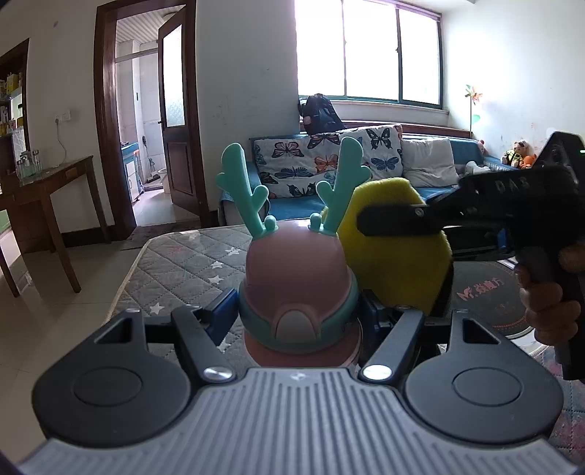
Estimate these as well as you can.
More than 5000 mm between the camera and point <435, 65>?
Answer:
no
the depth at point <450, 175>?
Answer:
207.6 cm
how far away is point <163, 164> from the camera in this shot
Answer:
397.0 cm
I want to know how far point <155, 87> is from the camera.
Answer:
339.7 cm
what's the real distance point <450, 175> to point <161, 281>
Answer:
233.5 cm
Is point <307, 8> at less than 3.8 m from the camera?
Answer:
yes
